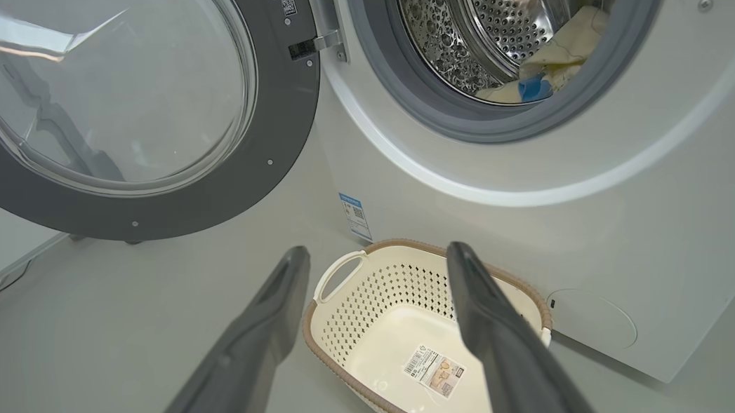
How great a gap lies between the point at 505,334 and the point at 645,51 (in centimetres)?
29.9

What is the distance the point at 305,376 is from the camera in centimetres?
54.8

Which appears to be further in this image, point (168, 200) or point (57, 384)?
point (57, 384)

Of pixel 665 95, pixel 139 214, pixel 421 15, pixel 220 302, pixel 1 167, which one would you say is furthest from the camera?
pixel 220 302

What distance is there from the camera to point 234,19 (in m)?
0.39

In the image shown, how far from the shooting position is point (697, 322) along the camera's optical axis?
12.67 inches

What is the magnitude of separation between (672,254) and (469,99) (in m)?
0.29

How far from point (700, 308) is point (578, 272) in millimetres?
114

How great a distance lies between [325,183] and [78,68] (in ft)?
2.20

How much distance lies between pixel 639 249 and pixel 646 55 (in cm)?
18.3

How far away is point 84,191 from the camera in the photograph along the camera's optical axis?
1.393ft

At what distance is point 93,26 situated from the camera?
351 millimetres

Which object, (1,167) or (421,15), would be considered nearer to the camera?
(1,167)

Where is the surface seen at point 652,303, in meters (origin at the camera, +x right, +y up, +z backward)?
(0.304, -0.104, -0.347)

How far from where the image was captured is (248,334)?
0.07 m

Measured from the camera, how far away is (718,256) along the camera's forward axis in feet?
0.90

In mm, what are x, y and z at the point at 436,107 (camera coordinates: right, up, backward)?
(89, 127, -440)

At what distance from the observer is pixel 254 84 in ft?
1.44

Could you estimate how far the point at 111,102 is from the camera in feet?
1.28

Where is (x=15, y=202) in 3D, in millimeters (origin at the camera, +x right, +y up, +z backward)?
(-411, 5, -397)

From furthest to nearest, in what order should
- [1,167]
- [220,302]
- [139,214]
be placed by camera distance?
1. [220,302]
2. [139,214]
3. [1,167]

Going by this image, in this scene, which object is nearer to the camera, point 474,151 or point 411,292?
point 474,151

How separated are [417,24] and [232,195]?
0.40 m
